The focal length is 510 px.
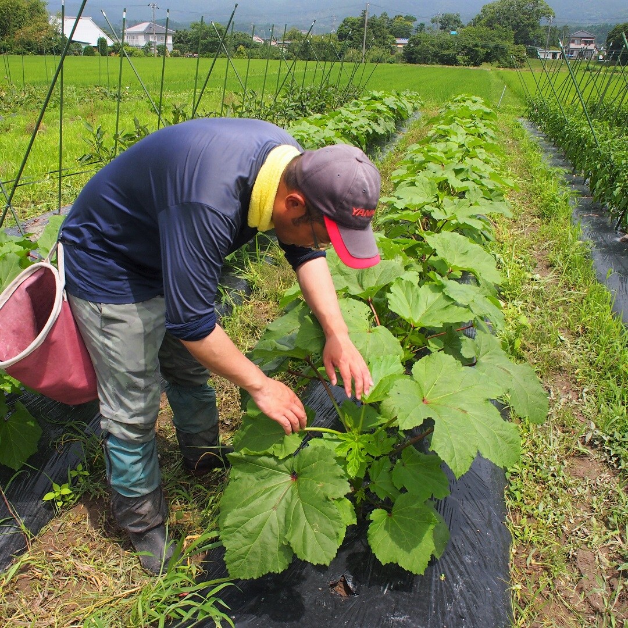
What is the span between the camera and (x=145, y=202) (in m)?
1.52

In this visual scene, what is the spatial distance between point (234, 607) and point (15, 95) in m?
13.3

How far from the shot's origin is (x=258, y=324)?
136 inches

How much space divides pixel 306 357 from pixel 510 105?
1823cm

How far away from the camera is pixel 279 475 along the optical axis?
175 cm

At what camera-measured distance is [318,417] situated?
2.54 meters

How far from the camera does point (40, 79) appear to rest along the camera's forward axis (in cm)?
1570

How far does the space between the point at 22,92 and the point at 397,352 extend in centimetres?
1358

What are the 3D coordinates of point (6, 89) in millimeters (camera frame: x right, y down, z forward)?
(-7367, -5374, 12273)

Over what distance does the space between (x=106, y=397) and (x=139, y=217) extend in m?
0.69

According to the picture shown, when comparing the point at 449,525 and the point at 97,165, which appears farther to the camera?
the point at 97,165

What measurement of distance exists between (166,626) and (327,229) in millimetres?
1416

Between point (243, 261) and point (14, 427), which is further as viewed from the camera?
point (243, 261)

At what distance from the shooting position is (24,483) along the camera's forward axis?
2.26 metres

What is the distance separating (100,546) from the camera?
2070mm

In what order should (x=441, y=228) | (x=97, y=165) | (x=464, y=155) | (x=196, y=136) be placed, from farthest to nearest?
(x=97, y=165) > (x=464, y=155) > (x=441, y=228) > (x=196, y=136)

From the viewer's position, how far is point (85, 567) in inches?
77.6

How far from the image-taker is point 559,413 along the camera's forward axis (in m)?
2.84

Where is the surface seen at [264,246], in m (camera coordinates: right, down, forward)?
(-0.45, -0.61, 4.61)

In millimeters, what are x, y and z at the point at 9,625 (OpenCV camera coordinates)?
(-1047, 1071, 1758)

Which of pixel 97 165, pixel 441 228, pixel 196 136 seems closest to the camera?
pixel 196 136

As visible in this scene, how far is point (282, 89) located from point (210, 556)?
941 cm

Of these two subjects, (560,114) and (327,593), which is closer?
(327,593)
